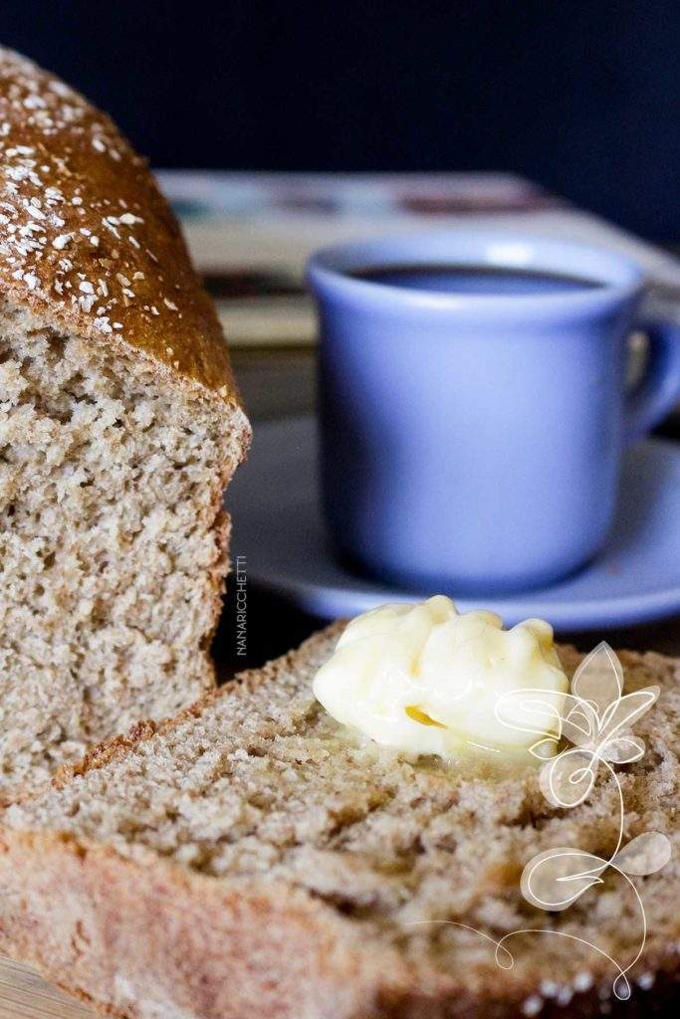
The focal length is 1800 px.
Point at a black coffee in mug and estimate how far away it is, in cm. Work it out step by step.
Position in the image: (474, 280)
Opposite edges: (349, 273), (600, 286)
Size in pixels = √((600 − 349)² + (286 − 273)²) = 251 px
Real size ≈ 5.2 cm
Depth = focal length × real size / size in pixels = 1800 × 5.2 / 251 = 37.3 cm
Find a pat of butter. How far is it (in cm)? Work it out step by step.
Position in the image: (442, 679)
Opposite edges: (318, 673), (566, 687)
Size in pixels = √((566 − 318)² + (687 − 673)²) = 248 px
Real size ≈ 3.7 cm
Depth = focal length × real size / size in pixels = 1800 × 3.7 / 248 = 26.9 cm
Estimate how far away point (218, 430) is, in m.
0.292
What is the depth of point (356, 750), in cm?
27.0
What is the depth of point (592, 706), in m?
0.273
